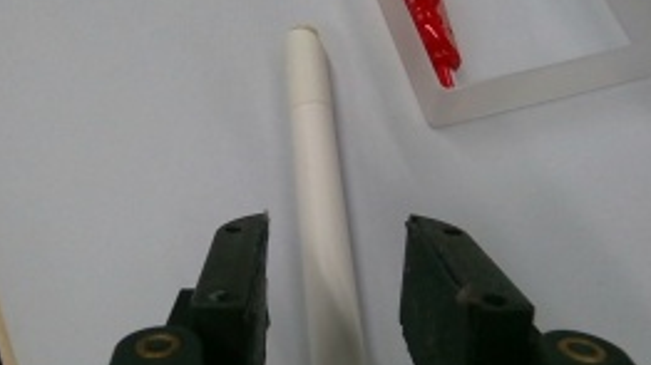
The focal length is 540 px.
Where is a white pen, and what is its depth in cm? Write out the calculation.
Pixel: (321, 207)
Edges: (305, 275), (354, 270)
Apparent span = sqrt((354 - 305)**2 + (275 - 270)**2) = 49 px
True span ~ 1.3 cm
Distance = focal length * true span / apparent span = 540 * 1.3 / 49 = 14.3 cm
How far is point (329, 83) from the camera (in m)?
0.161
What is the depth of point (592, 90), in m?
0.158
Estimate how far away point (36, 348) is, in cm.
14.5
